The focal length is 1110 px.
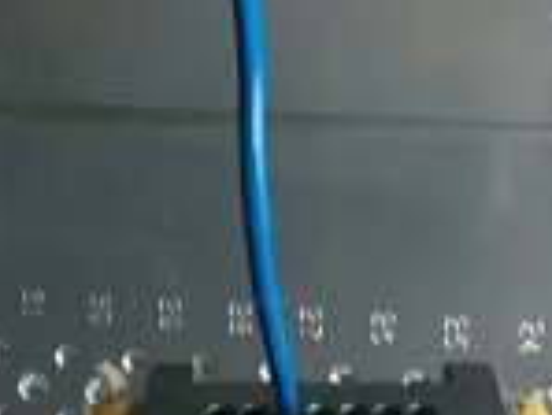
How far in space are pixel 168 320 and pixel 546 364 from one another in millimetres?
105

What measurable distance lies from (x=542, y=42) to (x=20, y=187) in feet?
0.478

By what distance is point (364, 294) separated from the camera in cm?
30.2

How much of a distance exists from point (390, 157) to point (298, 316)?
0.167ft

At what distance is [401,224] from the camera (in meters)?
0.297

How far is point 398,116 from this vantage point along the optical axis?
29.3 centimetres

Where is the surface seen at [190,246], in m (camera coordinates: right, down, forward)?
(-0.023, 0.011, 0.308)

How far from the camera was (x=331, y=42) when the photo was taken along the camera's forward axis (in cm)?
29.2

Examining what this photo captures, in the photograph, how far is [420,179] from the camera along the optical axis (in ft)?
0.965

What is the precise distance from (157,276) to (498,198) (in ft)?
0.314

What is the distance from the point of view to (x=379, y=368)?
1.000ft

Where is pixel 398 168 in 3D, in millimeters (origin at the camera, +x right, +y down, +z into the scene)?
(32, -10, 295)

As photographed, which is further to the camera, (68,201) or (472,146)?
(68,201)

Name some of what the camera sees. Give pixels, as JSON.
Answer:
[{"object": "thin blue cable", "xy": [250, 90]}]

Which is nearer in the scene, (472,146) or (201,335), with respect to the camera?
(472,146)

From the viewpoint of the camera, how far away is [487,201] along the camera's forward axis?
29.2cm

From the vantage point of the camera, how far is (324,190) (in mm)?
299
